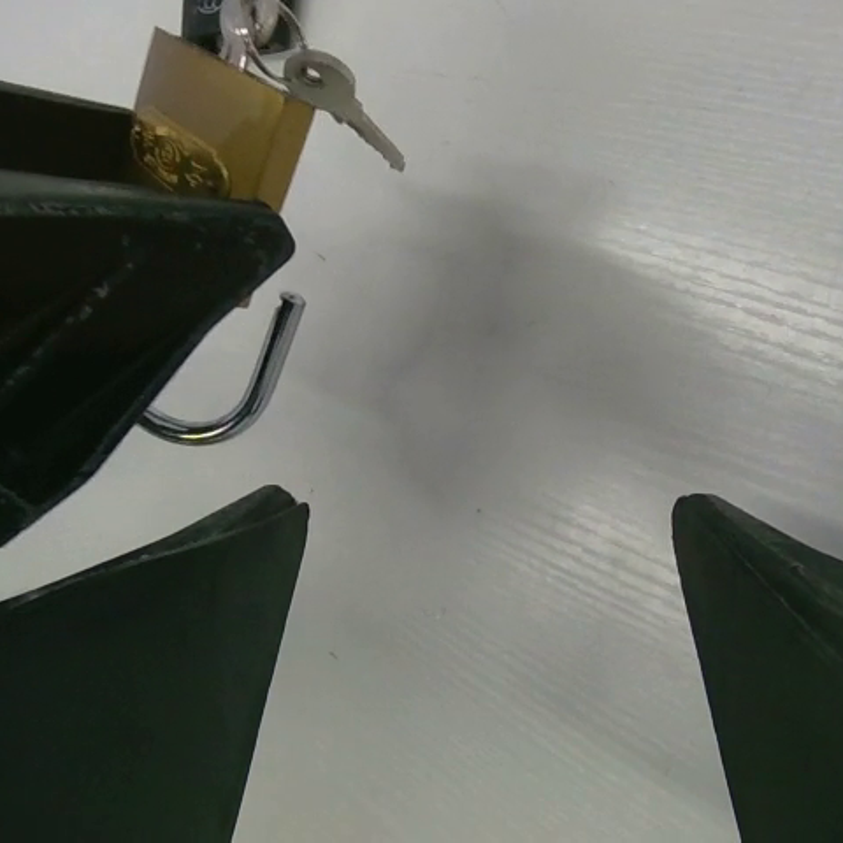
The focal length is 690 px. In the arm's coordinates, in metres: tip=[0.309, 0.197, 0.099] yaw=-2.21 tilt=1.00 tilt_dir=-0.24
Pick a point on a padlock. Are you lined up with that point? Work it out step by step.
Padlock: at (215, 132)
Going straight down, the gripper lands at: (628, 477)
Gap right in the picture ≈ -0.058 m
Gap up in the picture ≈ 0.083 m
Picture right, in the arm's axes = (cos(yaw), sin(yaw)) = (cos(-2.21), sin(-2.21)) = (-0.597, -0.803)
Picture up, in the arm's axes = (-sin(yaw), cos(yaw)) = (0.803, -0.597)
Move = gap right * picture right + gap up * picture up = -0.058 * (-0.597, -0.803) + 0.083 * (0.803, -0.597) = (0.101, -0.003) m
Target = tip + move = (0.309, 0.197) + (0.101, -0.003) = (0.410, 0.194) m
Length of the move = sqrt(0.101^2 + (-0.003)^2) = 0.101 m
Lined up (within 0.02 m)? 0.101 >= 0.02, so no
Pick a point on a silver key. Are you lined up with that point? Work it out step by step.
Silver key: at (317, 78)
Going straight down, the gripper lands at: (628, 477)
Gap right in the picture ≈ -0.043 m
Gap up in the picture ≈ 0.099 m
Picture right, in the arm's axes = (cos(yaw), sin(yaw)) = (cos(-2.21), sin(-2.21)) = (-0.597, -0.803)
Picture up, in the arm's axes = (-sin(yaw), cos(yaw)) = (0.803, -0.597)
Move = gap right * picture right + gap up * picture up = -0.043 * (-0.597, -0.803) + 0.099 * (0.803, -0.597) = (0.105, -0.025) m
Target = tip + move = (0.309, 0.197) + (0.105, -0.025) = (0.414, 0.172) m
Length of the move = sqrt(0.105^2 + (-0.025)^2) = 0.108 m
Lined up (within 0.02 m)? 0.108 >= 0.02, so no
